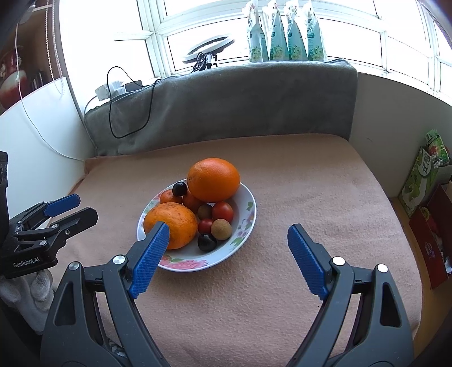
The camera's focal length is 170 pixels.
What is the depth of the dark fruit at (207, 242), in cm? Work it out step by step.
Physical span ≈ 2.5 cm
Edge pixels: (197, 242), (217, 242)
Apparent span = 217 − 197 = 20 px
Depth = focal length × physical span / apparent span = 170 × 2.5 / 20 = 21.2 cm
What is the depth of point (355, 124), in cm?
34.3
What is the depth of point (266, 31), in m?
0.380
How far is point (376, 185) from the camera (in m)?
0.235
